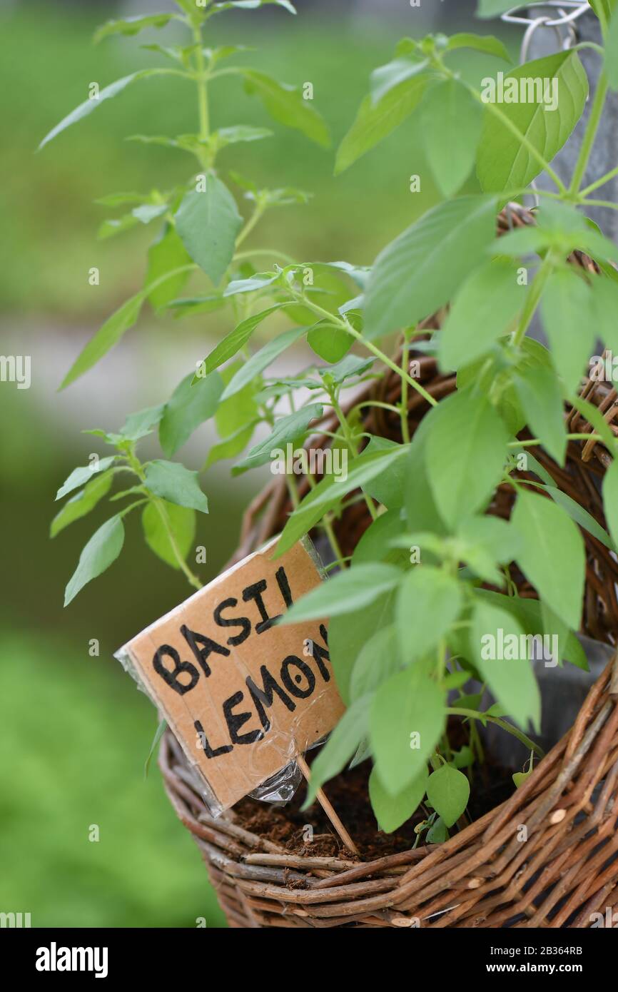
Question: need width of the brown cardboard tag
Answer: It's about 3.8 inches across.

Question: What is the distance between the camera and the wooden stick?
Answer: 20.1 inches or so.

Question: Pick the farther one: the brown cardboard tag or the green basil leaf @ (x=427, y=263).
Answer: The brown cardboard tag is further.

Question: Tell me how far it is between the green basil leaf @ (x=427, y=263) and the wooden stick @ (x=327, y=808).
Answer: Roughly 7.9 inches.

